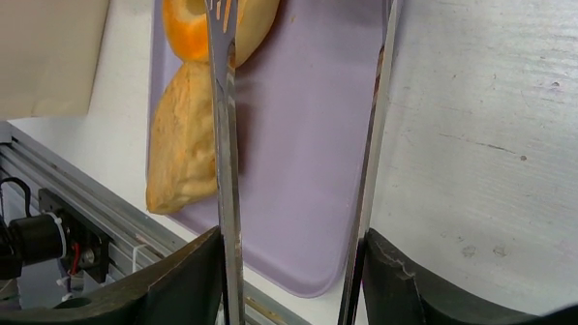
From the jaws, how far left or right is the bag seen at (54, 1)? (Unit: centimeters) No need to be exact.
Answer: left by 22
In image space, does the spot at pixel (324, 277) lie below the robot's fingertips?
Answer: yes
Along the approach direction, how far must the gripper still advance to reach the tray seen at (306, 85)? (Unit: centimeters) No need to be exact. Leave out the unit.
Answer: 13
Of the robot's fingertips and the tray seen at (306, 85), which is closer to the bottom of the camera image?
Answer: the robot's fingertips
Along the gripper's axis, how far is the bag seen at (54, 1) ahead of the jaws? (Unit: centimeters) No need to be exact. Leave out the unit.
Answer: 26
